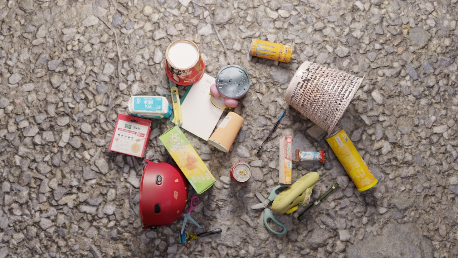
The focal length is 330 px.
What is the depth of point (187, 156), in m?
1.004
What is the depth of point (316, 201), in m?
1.112
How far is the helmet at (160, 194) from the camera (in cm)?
98.9
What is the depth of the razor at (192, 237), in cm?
108.0
